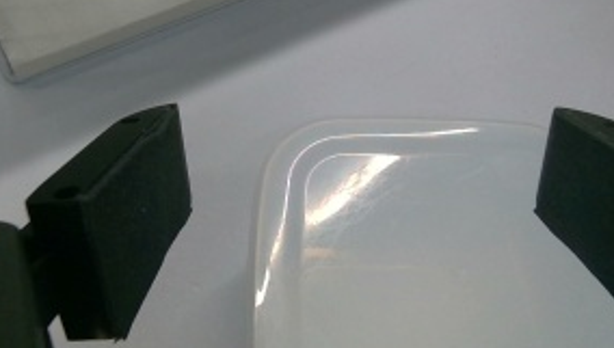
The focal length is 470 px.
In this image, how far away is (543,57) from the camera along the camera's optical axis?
27.7cm

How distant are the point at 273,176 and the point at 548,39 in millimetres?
199

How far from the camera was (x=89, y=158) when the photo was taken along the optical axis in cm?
8.3

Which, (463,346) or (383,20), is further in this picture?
(383,20)

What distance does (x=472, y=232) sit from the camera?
0.715 ft

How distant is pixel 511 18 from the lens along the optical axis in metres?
0.292

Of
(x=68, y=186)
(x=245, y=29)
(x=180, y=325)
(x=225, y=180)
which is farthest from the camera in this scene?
(x=245, y=29)

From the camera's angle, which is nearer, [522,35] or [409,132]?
[409,132]

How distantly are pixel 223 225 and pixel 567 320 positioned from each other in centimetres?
15.6

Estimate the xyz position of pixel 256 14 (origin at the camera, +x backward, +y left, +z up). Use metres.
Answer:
(-0.275, 0.030, 0.095)

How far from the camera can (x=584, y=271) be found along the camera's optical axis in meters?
0.212

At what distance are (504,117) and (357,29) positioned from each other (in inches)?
3.92

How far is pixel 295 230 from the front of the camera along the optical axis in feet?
0.697

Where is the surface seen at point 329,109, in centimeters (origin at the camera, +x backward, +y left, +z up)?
(-24.6, -1.2, 3.4)

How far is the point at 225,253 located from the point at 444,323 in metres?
0.097

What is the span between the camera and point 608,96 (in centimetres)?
26.7

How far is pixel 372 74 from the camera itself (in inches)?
10.22

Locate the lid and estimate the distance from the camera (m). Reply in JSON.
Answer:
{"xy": [437, 284], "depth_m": 0.205}
